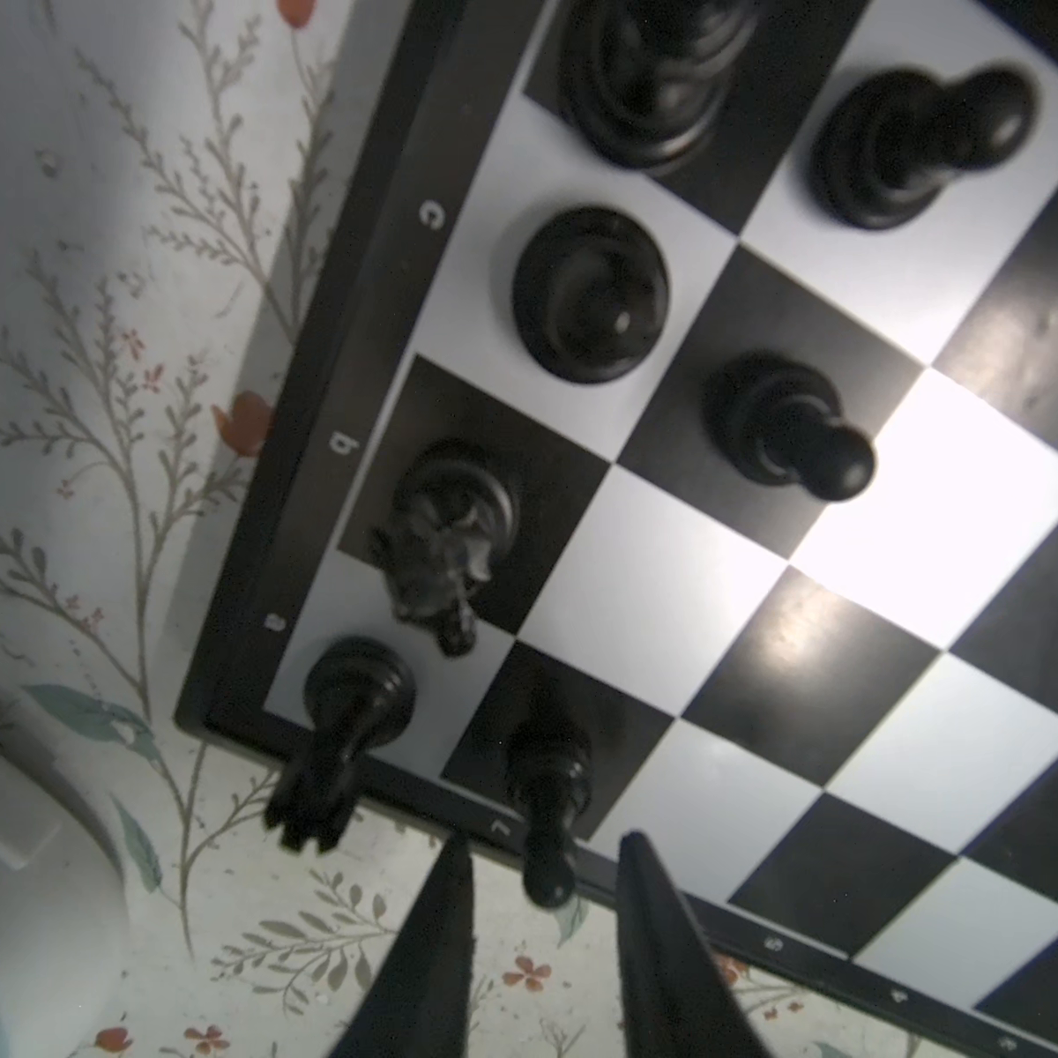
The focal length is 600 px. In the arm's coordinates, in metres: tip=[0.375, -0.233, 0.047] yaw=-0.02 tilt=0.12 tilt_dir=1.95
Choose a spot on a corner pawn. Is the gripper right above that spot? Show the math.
Corner pawn: pixel (547, 796)
Spot straight below the gripper: (537, 874)
Error right in the image ≈ 0.001 m
Error up in the image ≈ 0.006 m
Image right, in the arm's axes = (cos(yaw), sin(yaw)) = (cos(-0.02), sin(-0.02)) = (1.000, -0.020)
Image up, in the arm's axes = (-sin(yaw), cos(yaw)) = (0.020, 1.000)
Move = error right × image right + error up × image up = 0.001 × (1.000, -0.020) + 0.006 × (0.020, 1.000) = (0.001, 0.006) m
Target = tip + move = (0.375, -0.233) + (0.001, 0.006) = (0.376, -0.227) m
Length of the move = √(0.001² + 0.006²) = 0.006 m
Lined up (within 0.02 m)? 0.006 < 0.02, so yes
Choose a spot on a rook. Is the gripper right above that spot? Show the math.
Rook: pixel (351, 706)
Spot straight below the gripper: (537, 874)
Error right in the image ≈ -0.029 m
Error up in the image ≈ 0.025 m
Image right, in the arm's axes = (cos(yaw), sin(yaw)) = (cos(-0.02), sin(-0.02)) = (1.000, -0.020)
Image up, in the arm's axes = (-sin(yaw), cos(yaw)) = (0.020, 1.000)
Move = error right × image right + error up × image up = -0.029 × (1.000, -0.020) + 0.025 × (0.020, 1.000) = (-0.029, 0.026) m
Target = tip + move = (0.375, -0.233) + (-0.029, 0.026) = (0.346, -0.207) m
Length of the move = √((-0.029)² + 0.026²) = 0.039 m
Lined up (within 0.02 m)? 0.039 ≥ 0.02, so no
